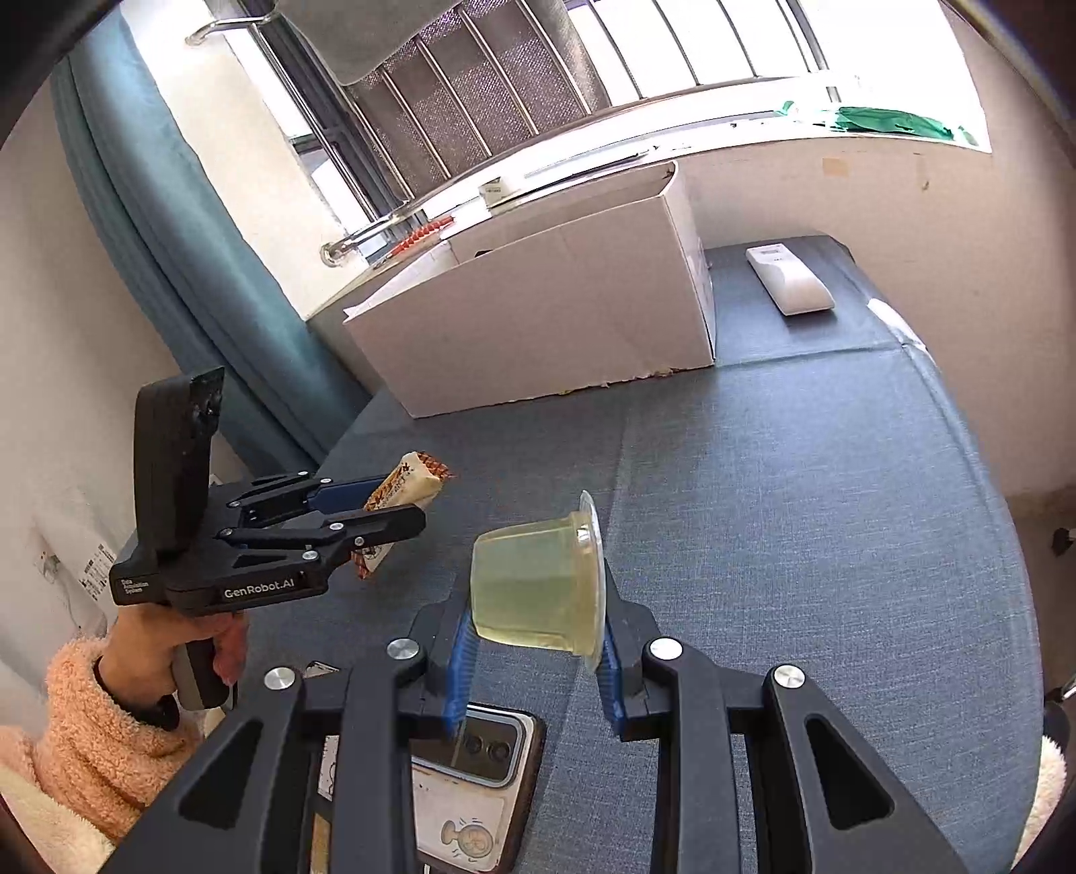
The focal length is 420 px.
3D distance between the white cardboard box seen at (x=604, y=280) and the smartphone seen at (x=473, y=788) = 27.5 centimetres
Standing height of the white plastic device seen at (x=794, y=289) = 2.6 centimetres
